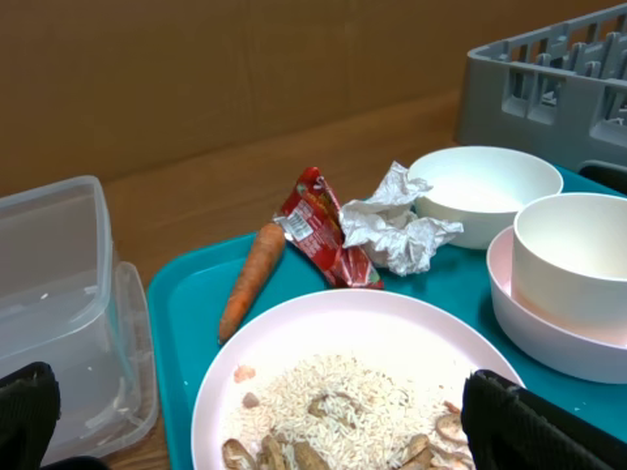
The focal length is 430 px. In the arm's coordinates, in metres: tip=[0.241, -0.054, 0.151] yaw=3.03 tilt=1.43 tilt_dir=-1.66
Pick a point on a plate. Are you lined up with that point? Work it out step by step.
Plate: pixel (367, 325)
Spot straight below the gripper: below the picture
Gap right in the picture ≈ 0.054 m
Gap up in the picture ≈ 0.148 m
Picture right, in the arm's axes = (cos(yaw), sin(yaw)) = (cos(3.03), sin(3.03)) = (-0.994, 0.111)
Picture up, in the arm's axes = (-sin(yaw), cos(yaw)) = (-0.111, -0.994)
Move = gap right * picture right + gap up * picture up = 0.054 * (-0.994, 0.111) + 0.148 * (-0.111, -0.994) = (-0.070, -0.141) m
New position = tip + move = (0.241, -0.054) + (-0.070, -0.141) = (0.171, -0.195) m
Length of the move = sqrt((-0.070)^2 + (-0.141)^2) = 0.157 m
Lined up (within 0.02 m)? 0.157 >= 0.02, so no
